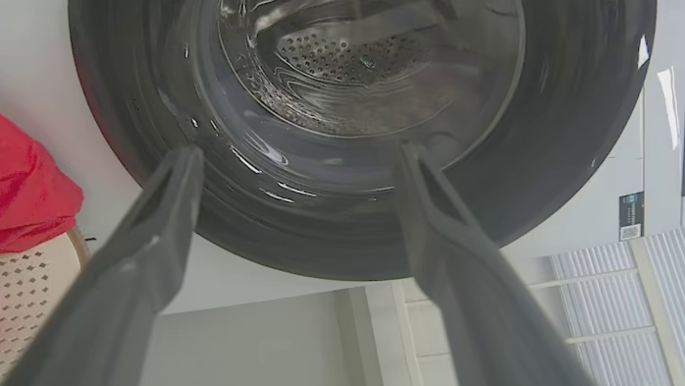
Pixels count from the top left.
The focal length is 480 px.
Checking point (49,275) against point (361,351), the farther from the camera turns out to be point (361,351).
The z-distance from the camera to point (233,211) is 51.1 cm.
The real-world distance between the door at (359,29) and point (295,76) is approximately 8.4 cm.
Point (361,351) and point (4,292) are 155.1 cm apart.
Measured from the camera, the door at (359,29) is 45.9 cm away.
